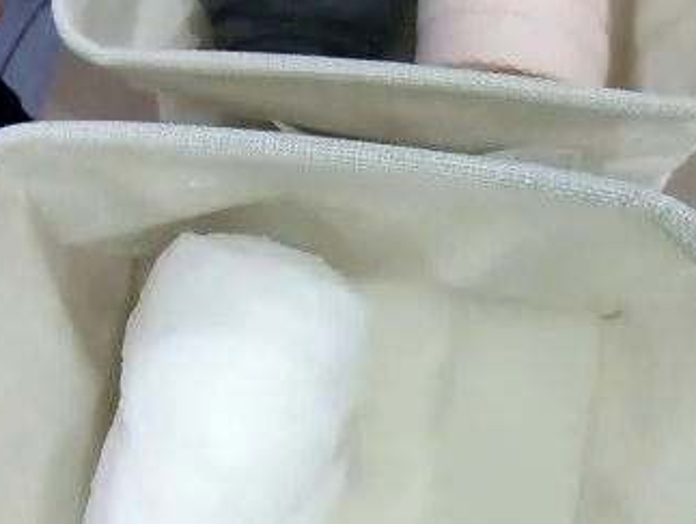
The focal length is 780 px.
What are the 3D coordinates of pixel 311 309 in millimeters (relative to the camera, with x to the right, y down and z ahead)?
(-11, 14, 239)

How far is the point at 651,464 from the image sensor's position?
0.722ft

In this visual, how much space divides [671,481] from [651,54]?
0.16 m

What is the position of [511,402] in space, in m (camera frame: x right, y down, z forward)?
(0.062, 0.052, 0.287)

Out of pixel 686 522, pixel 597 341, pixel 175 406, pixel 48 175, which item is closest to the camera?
pixel 686 522

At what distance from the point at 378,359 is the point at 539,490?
8.0cm

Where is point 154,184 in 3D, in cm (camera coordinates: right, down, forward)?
(-5.3, -2.2, 21.1)

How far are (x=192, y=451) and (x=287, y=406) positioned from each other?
0.03 meters

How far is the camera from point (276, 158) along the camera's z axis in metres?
0.18

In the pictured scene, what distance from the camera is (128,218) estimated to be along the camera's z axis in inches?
9.31

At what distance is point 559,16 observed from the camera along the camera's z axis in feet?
0.75

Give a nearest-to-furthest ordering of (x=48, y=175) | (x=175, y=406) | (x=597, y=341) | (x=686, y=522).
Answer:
(x=686, y=522)
(x=48, y=175)
(x=175, y=406)
(x=597, y=341)

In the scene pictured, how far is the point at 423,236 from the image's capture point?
0.23 m

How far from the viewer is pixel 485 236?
0.22 m

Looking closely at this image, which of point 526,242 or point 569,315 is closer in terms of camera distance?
point 526,242

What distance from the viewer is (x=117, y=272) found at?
26.7 cm

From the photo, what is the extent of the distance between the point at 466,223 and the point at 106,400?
0.478 ft

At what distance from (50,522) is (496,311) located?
0.18m

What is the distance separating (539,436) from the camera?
28.4cm

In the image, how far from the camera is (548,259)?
23.0cm

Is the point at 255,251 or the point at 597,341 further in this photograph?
the point at 597,341

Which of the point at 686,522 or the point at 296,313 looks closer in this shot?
the point at 686,522

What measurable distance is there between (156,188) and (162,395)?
6.4 centimetres
